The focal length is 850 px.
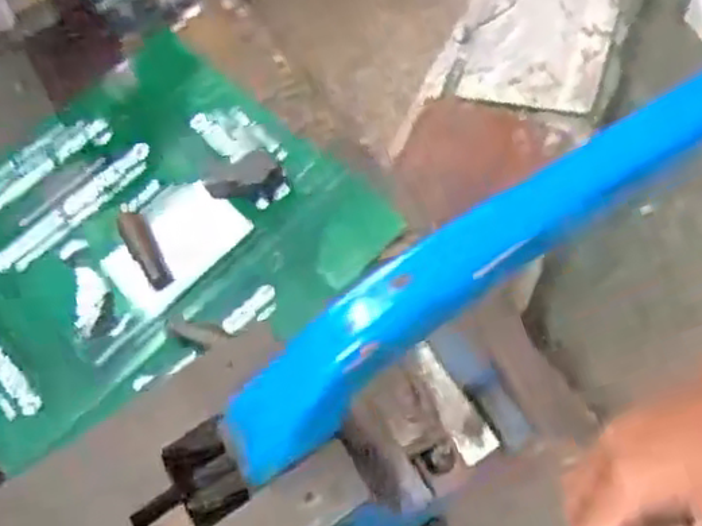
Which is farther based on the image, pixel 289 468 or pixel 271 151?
pixel 271 151

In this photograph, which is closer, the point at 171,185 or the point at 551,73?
the point at 171,185

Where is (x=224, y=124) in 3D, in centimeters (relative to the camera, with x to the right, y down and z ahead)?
(-9.6, -10.8, 66.9)

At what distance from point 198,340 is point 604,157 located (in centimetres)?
30.3

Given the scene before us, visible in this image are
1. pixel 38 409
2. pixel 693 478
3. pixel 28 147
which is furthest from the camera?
pixel 28 147

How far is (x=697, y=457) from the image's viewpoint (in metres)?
0.394

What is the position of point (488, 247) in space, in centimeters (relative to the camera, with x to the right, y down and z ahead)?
(6.4, -0.7, 39.4)

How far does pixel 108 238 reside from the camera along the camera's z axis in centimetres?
64.6

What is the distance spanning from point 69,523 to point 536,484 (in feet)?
0.808

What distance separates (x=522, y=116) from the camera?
1.380 m

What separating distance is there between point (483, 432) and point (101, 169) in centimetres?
37.2

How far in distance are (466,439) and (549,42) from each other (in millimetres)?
1159

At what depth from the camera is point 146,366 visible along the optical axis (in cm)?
59.5

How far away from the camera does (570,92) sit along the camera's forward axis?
1388mm

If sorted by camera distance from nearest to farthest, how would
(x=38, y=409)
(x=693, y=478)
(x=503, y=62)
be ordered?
1. (x=693, y=478)
2. (x=38, y=409)
3. (x=503, y=62)

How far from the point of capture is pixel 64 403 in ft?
1.974

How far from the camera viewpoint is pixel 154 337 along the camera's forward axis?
1.968 ft

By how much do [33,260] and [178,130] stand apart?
0.465ft

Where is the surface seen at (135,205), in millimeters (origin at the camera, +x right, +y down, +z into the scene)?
(-156, -44, 653)

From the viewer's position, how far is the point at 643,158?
1.349 feet

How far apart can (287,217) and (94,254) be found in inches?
5.52

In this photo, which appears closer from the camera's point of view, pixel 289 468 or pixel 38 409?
pixel 289 468

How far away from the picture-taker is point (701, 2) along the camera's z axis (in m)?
1.418
